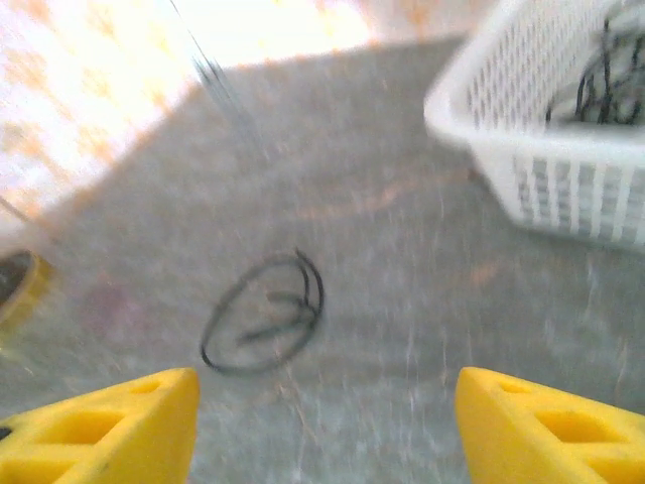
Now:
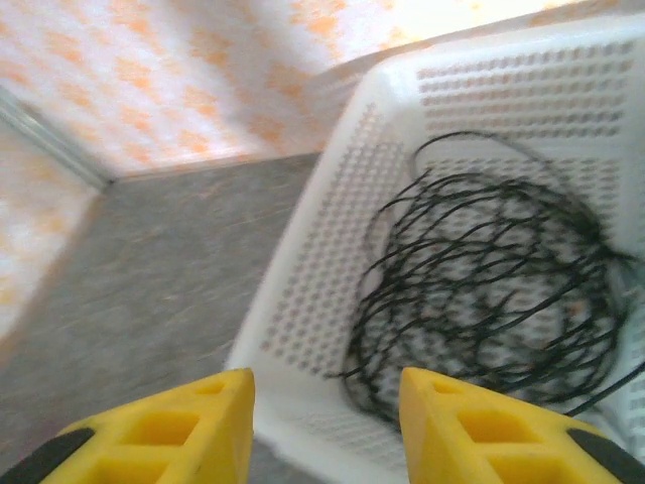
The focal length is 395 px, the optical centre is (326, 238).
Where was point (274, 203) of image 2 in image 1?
[415, 73]
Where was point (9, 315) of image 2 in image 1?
[97, 167]
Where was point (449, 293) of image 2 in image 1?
out of view
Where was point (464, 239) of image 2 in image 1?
out of view
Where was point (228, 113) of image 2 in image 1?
out of view
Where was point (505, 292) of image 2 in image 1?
out of view
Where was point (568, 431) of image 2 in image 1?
on the gripper
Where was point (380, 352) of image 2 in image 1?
hidden
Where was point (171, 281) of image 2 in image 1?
[287, 135]
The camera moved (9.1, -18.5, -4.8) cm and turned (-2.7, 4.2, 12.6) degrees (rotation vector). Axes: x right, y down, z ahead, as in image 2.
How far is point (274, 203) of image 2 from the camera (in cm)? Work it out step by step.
Match in image 1: (415, 73)
Lens distortion: small
Without the rotation = (415, 73) rotated by (2.7, -4.2, -12.6) degrees = (346, 40)
Disparity in y = 40 - 203 = -163 px
Pixels from centre = 40 - 238 = -198 px
Depth = (focal length * move down - pixels from centre * move ahead) / disparity = (395 * (-18.5) - (-198) * (-4.8)) / (-163) = (-7307.5 - 950.4) / (-163) = -8257.9 / (-163) = 50.7 cm
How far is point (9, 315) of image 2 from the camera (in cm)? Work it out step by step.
Match in image 1: (97, 167)
Lens distortion: small
Without the rotation = (97, 167) rotated by (2.7, -4.2, -12.6) degrees = (42, 202)
Disparity in y = 202 - 315 = -113 px
Pixels from centre = 202 - 238 = -36 px
Depth = (focal length * move down - pixels from centre * move ahead) / disparity = (395 * (-18.5) - (-36) * (-4.8)) / (-113) = (-7307.5 - 172.8) / (-113) = -7480.3 / (-113) = 66.2 cm
